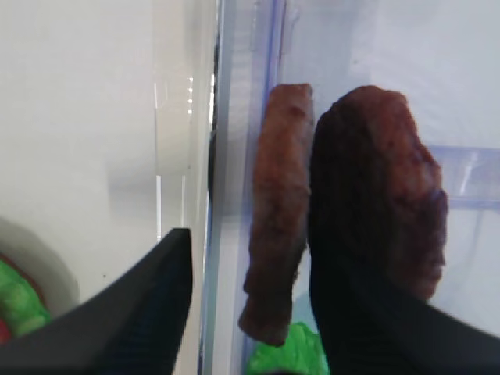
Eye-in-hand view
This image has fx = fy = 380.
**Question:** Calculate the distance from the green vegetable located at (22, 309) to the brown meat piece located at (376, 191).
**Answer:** 15.7 cm.

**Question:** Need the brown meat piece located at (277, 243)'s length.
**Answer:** 8.3 cm.

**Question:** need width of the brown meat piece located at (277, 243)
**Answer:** 1.5 cm.

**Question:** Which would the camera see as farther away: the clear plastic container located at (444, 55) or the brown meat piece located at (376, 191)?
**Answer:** The clear plastic container.

